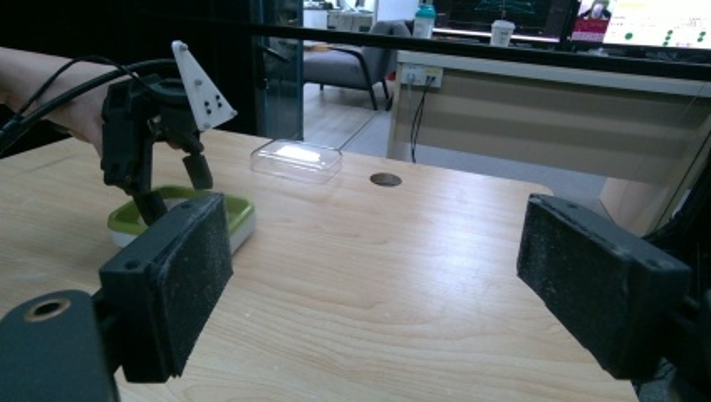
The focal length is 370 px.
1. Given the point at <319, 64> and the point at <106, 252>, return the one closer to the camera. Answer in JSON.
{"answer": "point at <106, 252>"}
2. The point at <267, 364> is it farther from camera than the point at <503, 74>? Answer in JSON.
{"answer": false}
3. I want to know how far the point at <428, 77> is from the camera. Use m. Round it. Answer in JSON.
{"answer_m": 1.21}
